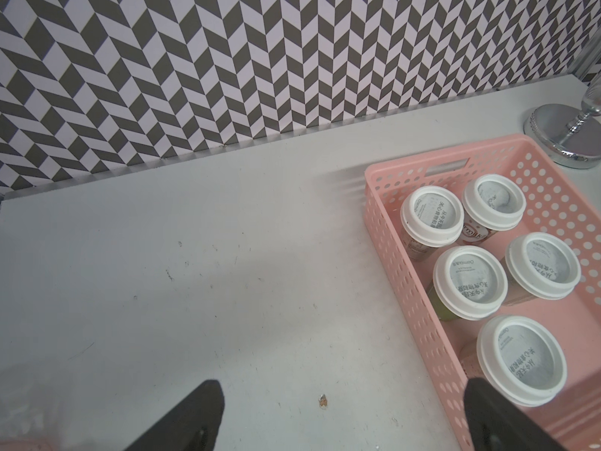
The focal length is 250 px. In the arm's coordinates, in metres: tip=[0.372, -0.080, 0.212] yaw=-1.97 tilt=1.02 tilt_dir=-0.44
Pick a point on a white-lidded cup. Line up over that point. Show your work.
White-lidded cup: pixel (431, 212)
Spot straight below the gripper: (320, 398)
Error right in the picture ≈ 0.128 m
Error up in the picture ≈ 0.179 m
Picture right, in the arm's axes = (cos(yaw), sin(yaw)) = (cos(-1.97), sin(-1.97)) = (-0.389, -0.921)
Picture up, in the arm's axes = (-sin(yaw), cos(yaw)) = (0.921, -0.389)
Move = error right · picture right + error up · picture up = 0.128 · (-0.389, -0.921) + 0.179 · (0.921, -0.389) = (0.115, -0.188) m
Target = tip + move = (0.372, -0.080) + (0.115, -0.188) = (0.487, -0.268) m
Distance to move = √(0.115² + (-0.188)²) = 0.220 m
Already lined up (within 0.02 m)? 0.220 ≥ 0.02, so no
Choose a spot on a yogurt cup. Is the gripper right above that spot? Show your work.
Yogurt cup: pixel (493, 199)
Spot straight below the gripper: (320, 398)
Error right in the picture ≈ 0.217 m
Error up in the picture ≈ 0.204 m
Picture right, in the arm's axes = (cos(yaw), sin(yaw)) = (cos(-1.97), sin(-1.97)) = (-0.389, -0.921)
Picture up, in the arm's axes = (-sin(yaw), cos(yaw)) = (0.921, -0.389)
Move = error right · picture right + error up · picture up = 0.217 · (-0.389, -0.921) + 0.204 · (0.921, -0.389) = (0.103, -0.279) m
Target = tip + move = (0.372, -0.080) + (0.103, -0.279) = (0.475, -0.359) m
Distance to move = √(0.103² + (-0.279)²) = 0.297 m
Lined up (within 0.02 m)? 0.297 ≥ 0.02, so no
